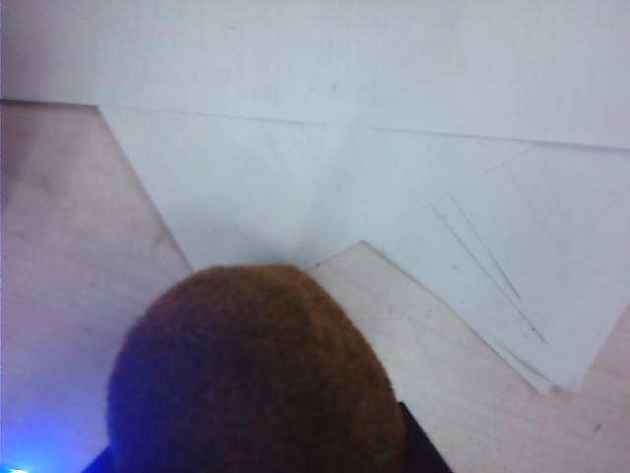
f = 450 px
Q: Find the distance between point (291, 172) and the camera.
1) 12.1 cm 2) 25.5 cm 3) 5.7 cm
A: 1
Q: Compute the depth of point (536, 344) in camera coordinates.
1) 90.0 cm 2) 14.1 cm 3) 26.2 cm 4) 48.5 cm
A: 2
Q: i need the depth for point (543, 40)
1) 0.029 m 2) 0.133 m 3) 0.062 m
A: 2
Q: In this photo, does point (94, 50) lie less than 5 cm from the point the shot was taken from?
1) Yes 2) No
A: 2
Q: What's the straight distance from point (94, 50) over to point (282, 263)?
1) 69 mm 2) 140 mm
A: 1
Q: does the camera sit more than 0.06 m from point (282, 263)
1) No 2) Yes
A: 2
